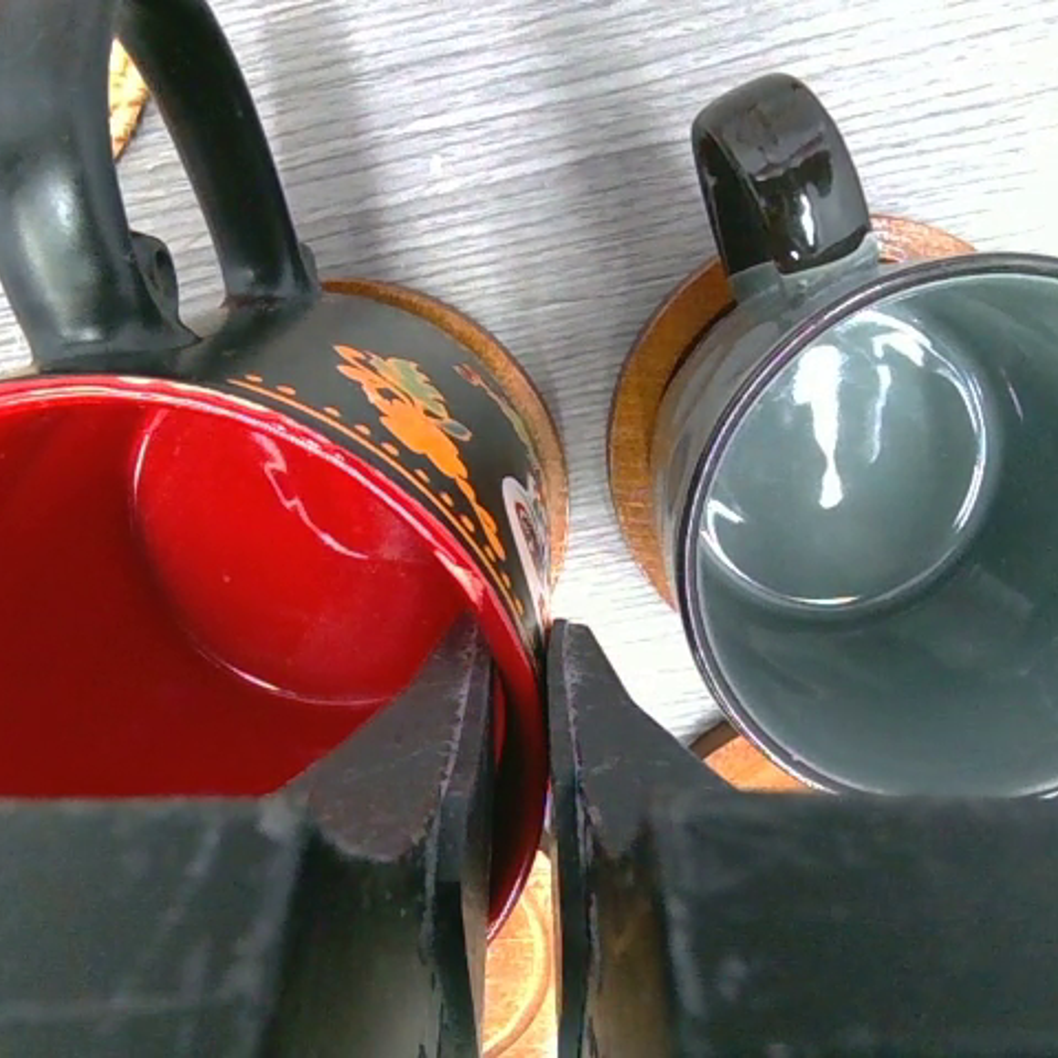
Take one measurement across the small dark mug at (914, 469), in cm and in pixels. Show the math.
Actual size: about 8.3 cm
Opposite edges: (753, 739), (1042, 257)
Apparent size = sqrt((1042 - 753)^2 + (739 - 257)^2) = 562 px
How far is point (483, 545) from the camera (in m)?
0.116
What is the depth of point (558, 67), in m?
0.217
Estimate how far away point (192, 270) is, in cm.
23.0
